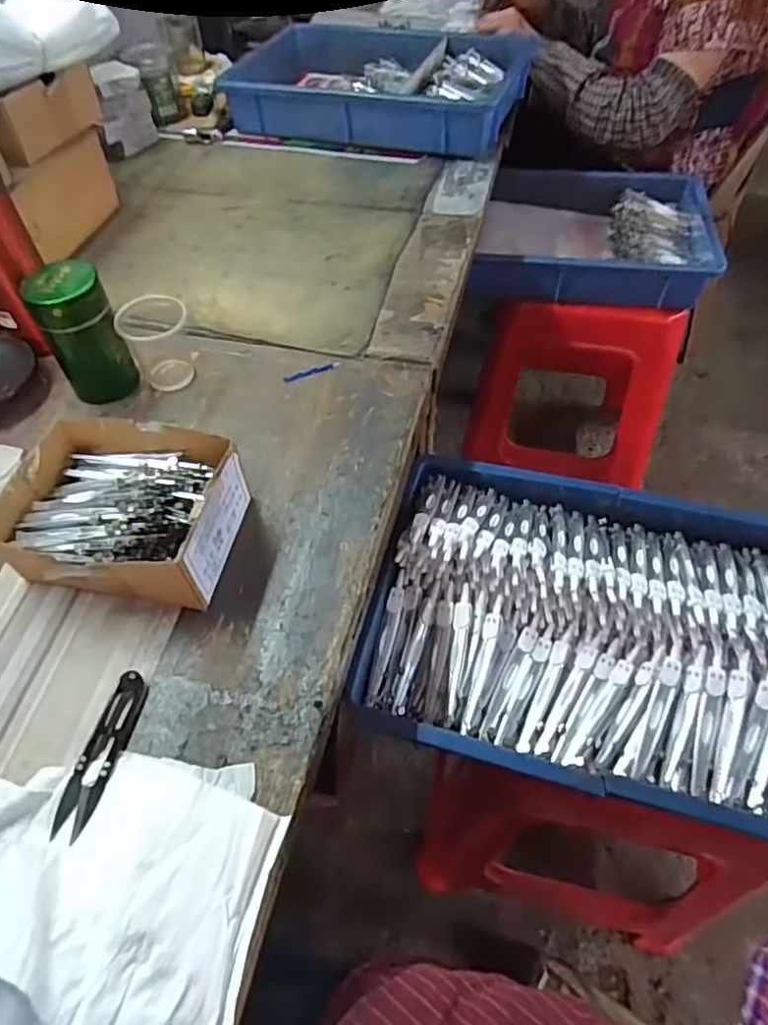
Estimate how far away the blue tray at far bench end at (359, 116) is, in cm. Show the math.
Edges: (219, 79), (521, 100)
Physical size ~ 46.3 cm
Size in pixels = sqrt((521 - 219)**2 + (100 - 79)**2) = 303 px
Focal length ~ 610 px
Depth = focal length * physical size / size in pixels = 610 * 46.3 / 303 = 93.2 cm
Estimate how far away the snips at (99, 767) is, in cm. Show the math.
Edges: (136, 671), (50, 840)
Physical size ~ 12.3 cm
Size in pixels = sqrt((136 - 50)**2 + (840 - 671)**2) = 190 px
Depth = focal length * physical size / size in pixels = 610 * 12.3 / 190 = 39.5 cm
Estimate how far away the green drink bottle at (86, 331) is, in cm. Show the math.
Edges: (48, 264), (116, 401)
Physical size ~ 14.2 cm
Size in pixels = sqrt((116 - 48)**2 + (401 - 264)**2) = 153 px
Depth = focal length * physical size / size in pixels = 610 * 14.2 / 153 = 56.6 cm
